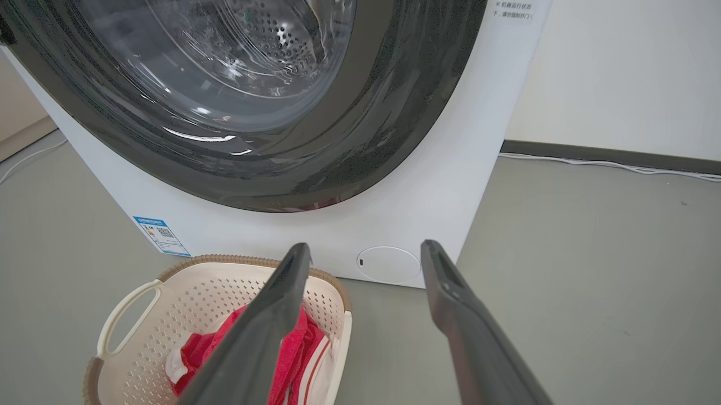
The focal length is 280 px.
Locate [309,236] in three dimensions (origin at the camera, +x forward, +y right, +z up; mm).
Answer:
(486, -88, -21)

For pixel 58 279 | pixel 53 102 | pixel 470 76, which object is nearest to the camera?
pixel 470 76

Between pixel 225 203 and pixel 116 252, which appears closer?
pixel 225 203

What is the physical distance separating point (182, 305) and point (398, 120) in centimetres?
42.8

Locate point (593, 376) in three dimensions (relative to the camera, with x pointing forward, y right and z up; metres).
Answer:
(0.450, 0.388, -0.253)

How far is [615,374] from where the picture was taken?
453mm

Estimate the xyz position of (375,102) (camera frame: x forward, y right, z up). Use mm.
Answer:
(269, 14, 118)

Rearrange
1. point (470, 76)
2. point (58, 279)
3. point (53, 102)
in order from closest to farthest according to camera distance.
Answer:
point (470, 76) < point (53, 102) < point (58, 279)

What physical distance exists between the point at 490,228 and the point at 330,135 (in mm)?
533

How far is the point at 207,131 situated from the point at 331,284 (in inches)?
9.96

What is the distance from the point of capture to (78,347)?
1.552 ft

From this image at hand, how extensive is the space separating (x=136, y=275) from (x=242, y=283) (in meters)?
0.337

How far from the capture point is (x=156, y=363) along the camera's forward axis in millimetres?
406

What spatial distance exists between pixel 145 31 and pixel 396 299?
1.789ft

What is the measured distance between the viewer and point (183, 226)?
1.726 ft

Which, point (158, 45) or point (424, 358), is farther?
point (424, 358)

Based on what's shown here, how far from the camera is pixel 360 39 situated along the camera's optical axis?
9.36 inches

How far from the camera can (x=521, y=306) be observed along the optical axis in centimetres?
54.2

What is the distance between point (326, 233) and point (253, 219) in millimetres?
125

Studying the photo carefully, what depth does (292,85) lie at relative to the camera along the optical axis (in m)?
0.317

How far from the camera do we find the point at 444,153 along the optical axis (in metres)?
0.334

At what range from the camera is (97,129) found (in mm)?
359

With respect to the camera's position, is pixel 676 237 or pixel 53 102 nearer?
pixel 53 102
